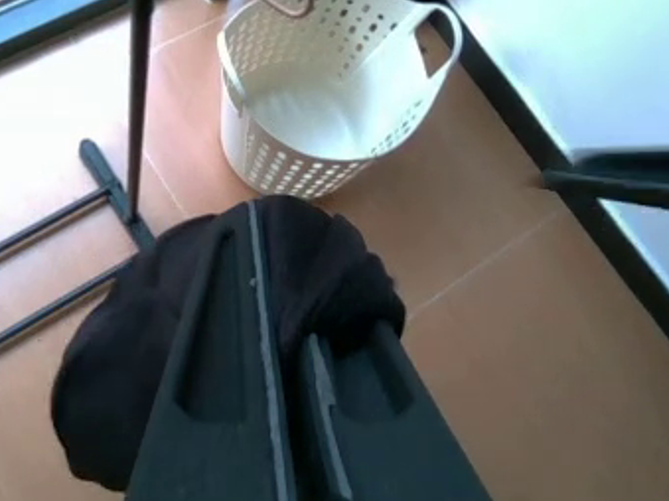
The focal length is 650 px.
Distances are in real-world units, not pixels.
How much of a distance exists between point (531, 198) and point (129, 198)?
98.4 centimetres

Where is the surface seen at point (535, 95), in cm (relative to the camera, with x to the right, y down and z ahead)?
(45.8, -36.3, 160.2)

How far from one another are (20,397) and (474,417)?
3.076 feet

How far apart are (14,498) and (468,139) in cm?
128.0

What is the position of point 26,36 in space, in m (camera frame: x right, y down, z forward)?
(-0.665, -0.468, 1.302)

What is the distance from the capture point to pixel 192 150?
1.419m

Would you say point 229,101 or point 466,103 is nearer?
point 229,101

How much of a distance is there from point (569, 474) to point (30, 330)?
3.865 ft

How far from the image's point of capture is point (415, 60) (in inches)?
51.47

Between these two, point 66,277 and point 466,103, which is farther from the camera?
point 466,103

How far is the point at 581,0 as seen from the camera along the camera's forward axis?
4.573ft

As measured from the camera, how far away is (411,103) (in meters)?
1.321

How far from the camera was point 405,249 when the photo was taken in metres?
1.490

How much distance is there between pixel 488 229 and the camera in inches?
62.44

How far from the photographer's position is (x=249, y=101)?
4.808ft

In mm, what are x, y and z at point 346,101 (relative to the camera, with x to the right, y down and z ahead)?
(20, -344, 1509)

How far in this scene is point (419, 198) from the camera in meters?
1.537

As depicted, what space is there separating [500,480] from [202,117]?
101.6cm

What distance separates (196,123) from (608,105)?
88.8 cm

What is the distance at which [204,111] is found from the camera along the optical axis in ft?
4.776
